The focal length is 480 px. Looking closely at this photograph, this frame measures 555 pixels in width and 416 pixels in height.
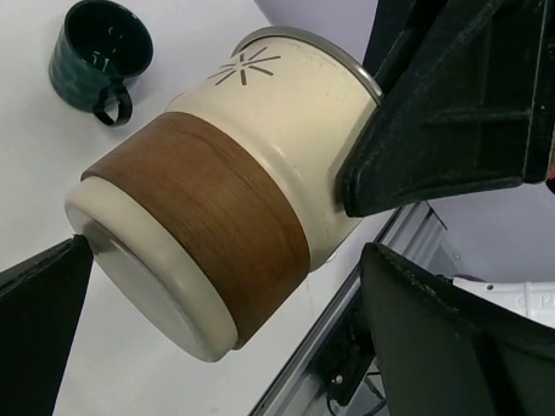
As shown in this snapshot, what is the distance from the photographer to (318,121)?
13.0 cm

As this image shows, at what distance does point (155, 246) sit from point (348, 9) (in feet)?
2.24

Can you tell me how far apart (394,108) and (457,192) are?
43 mm

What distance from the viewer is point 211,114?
0.12 m

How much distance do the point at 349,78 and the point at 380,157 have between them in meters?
0.03

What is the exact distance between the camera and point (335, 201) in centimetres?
13.3

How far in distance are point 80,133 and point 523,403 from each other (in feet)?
1.64

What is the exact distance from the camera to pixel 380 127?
0.13 m

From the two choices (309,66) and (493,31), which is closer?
(309,66)

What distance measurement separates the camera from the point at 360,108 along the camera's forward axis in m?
0.14

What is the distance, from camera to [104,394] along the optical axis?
43.1 cm

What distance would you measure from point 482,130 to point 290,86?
0.257 feet

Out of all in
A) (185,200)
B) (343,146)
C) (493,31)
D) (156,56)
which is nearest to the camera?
(185,200)

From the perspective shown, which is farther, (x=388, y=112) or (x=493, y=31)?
(x=493, y=31)

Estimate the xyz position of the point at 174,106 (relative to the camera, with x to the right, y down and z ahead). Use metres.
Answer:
(-0.029, -0.029, 0.133)

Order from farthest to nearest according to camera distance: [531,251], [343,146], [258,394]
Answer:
[531,251] > [258,394] > [343,146]

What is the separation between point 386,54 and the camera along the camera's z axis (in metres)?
0.15

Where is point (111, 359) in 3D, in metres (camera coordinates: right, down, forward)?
(-0.157, 0.144, 0.444)

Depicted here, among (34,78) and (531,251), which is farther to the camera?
(531,251)

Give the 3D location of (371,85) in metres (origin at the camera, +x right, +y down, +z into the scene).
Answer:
(0.027, -0.035, 0.138)

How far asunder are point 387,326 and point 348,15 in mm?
670

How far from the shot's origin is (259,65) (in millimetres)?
135

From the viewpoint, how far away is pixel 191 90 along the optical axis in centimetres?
13.8
